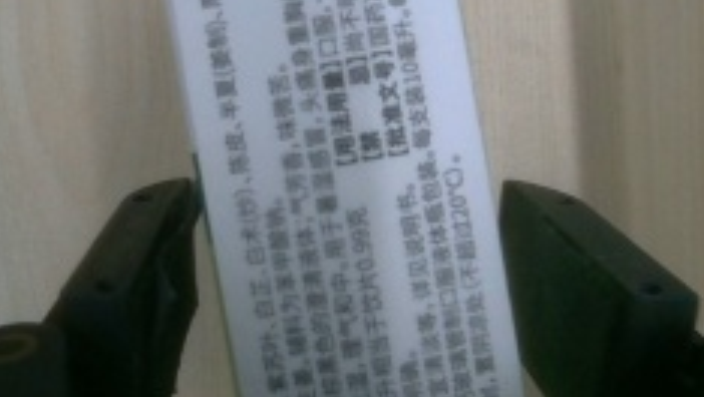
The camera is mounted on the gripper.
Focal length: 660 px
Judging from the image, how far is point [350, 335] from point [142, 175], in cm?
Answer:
~8.4 cm
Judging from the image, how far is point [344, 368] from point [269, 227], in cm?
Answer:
~2.2 cm
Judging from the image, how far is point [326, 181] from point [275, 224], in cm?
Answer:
~0.9 cm
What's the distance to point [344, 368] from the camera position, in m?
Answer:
~0.090 m
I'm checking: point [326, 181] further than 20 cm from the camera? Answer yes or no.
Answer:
No
